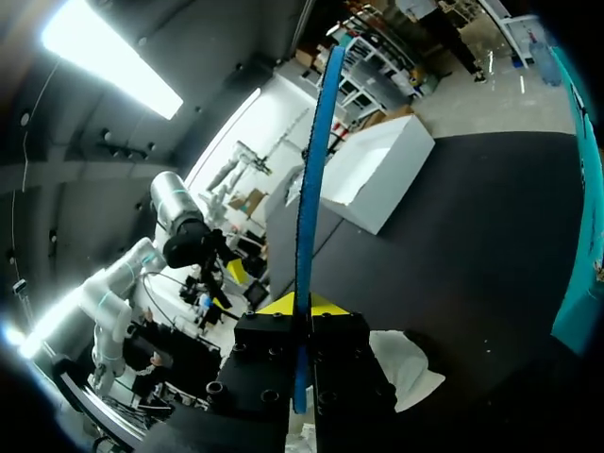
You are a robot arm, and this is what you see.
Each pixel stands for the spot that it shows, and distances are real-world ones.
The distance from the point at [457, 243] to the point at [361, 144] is 0.578 meters.
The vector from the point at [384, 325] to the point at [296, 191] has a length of 1.224 meters.
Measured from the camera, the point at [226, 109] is 3.993 meters away.
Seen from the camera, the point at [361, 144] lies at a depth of 0.707 meters.
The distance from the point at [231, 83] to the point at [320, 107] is 5.319 meters.
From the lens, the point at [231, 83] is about 3.802 meters away.
